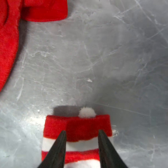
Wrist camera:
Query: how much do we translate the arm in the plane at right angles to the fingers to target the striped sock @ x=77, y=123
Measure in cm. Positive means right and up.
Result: -0.3, 0.5
